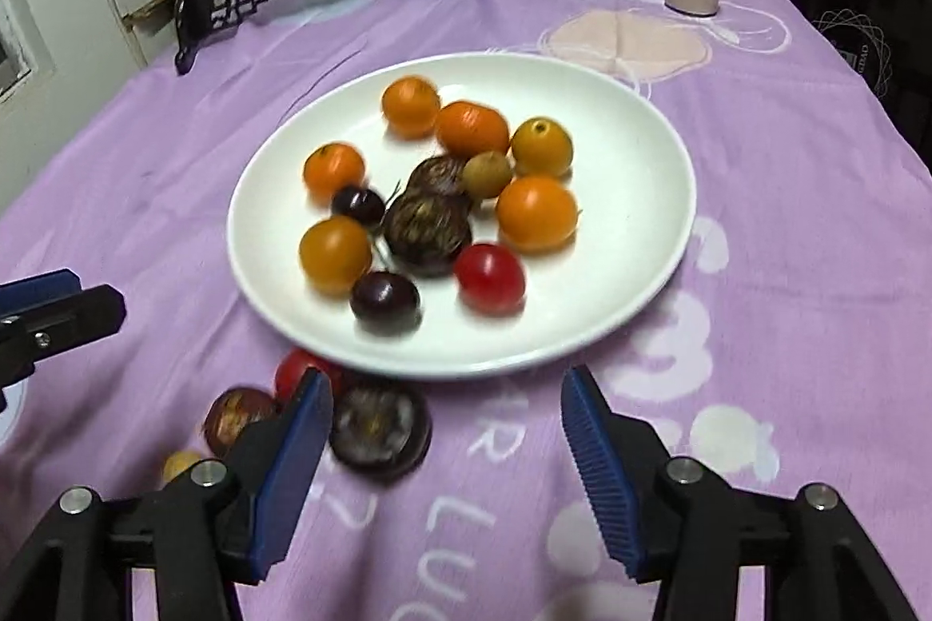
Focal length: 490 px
If the dark brown fruit at (x=240, y=406) drifted to the left in the image, would it gain clearance from the red tomato at (x=489, y=272)?

yes

Which way in the image should the dark brown fruit at (x=240, y=406) be dragged so it ends up nearer the red tomato at (x=489, y=272), left or right?

right

